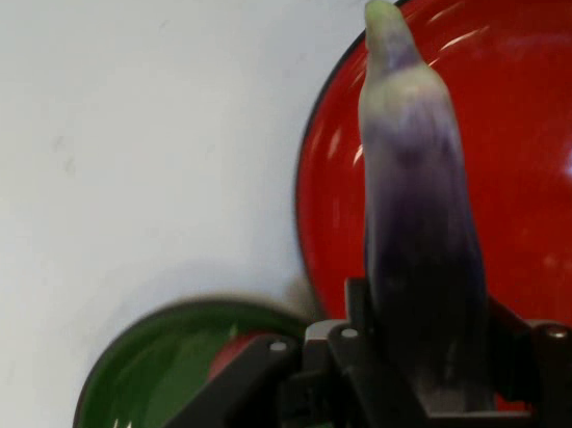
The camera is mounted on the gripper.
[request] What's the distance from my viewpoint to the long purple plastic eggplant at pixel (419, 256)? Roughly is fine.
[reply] approximately 0.15 m
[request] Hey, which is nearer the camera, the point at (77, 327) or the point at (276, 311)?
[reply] the point at (276, 311)
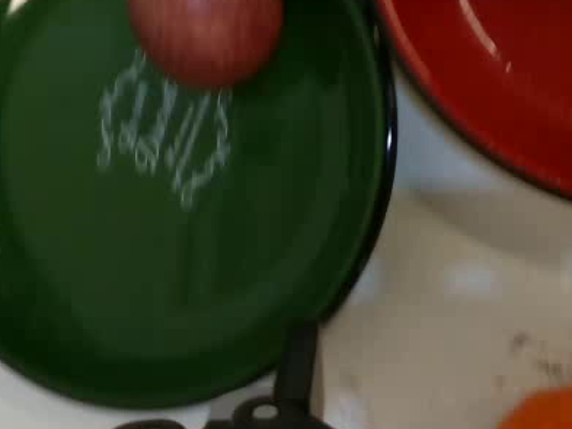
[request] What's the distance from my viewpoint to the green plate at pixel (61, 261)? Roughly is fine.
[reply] approximately 0.41 m
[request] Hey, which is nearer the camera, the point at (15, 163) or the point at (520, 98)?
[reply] the point at (520, 98)
